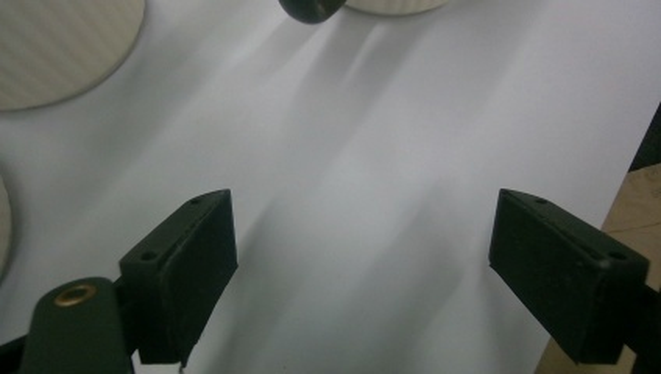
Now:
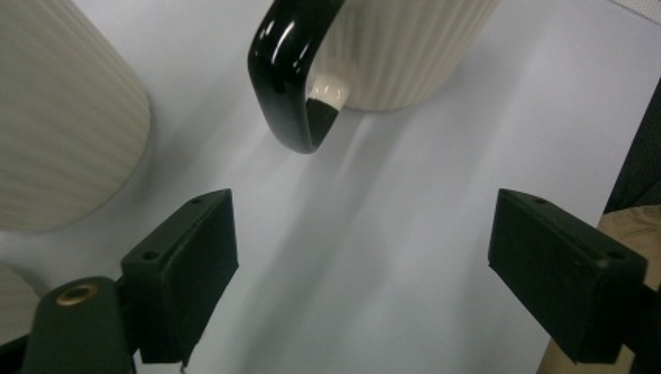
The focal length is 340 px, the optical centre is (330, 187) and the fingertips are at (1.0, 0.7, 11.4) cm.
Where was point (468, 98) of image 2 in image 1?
[490, 13]
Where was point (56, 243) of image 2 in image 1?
[32, 134]
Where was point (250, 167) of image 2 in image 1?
[246, 68]
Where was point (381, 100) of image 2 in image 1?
[394, 2]
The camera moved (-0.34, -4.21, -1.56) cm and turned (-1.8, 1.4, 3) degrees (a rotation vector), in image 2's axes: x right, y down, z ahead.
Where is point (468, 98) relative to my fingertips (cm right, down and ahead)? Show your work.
In image 1: (490, 13)
Lens distortion: small
Corrected for the turn = (490, 13) rotated by (1.8, -1.4, -3) degrees = (473, -7)
Shift in y = -7 - 98 = -105 px
Pixels from centre = -7 - 187 = -194 px
Depth = (focal length · move down - pixels from centre · move ahead) / shift = (340 · (-4.21) - (-194) · (-1.56)) / (-105) = (-1431.4 - 302.64) / (-105) = -1734.04 / (-105) = 16.5 cm
Right of the camera = (x - centre x) · depth / focal length = (468 - 330) · 16.5 / 340 = 6.7 cm
Down from the camera = (y - centre y) · depth / focal length = (98 - 187) · 16.5 / 340 = -4.3 cm
From the fingertips = (right, down, depth) - fingertips = (6.7, -4.3, 16.5) - (1.0, 0.7, 11.4) = (5.7, -5.0, 5.1) cm
Between the fingers? no
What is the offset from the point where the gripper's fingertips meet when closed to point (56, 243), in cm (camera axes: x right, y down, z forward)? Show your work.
In image 1: (32, 134)
Lens distortion: small
Corrected for the turn = (32, 134) rotated by (1.8, -1.4, -3) degrees = (13, 138)
Shift in y = 138 - 243 = -105 px
Pixels from centre = 138 - 187 = -49 px
Depth = (focal length · move down - pixels from centre · move ahead) / shift = (340 · (-4.21) - (-49) · (-1.56)) / (-105) = (-1431.4 - 76.44) / (-105) = -1507.84 / (-105) = 14.4 cm
Right of the camera ≈ -11.8 cm
Down from the camera ≈ 2.4 cm
From the fingertips = (right, down, depth) - fingertips = (-11.8, 2.4, 14.4) - (1.0, 0.7, 11.4) = (-12.8, 1.7, 3.0) cm
Between the fingers? no
